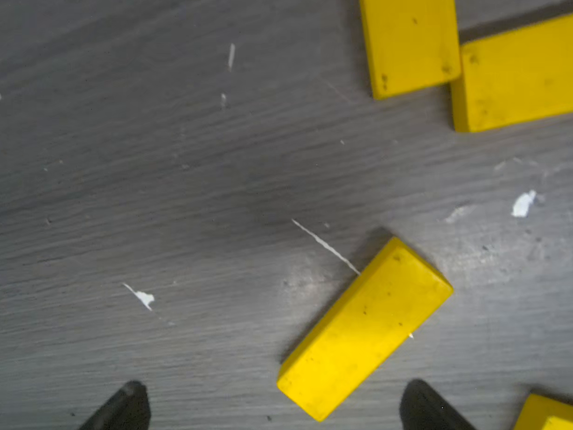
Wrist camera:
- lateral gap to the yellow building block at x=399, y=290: right by 6 cm
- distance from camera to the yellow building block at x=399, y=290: 13 cm
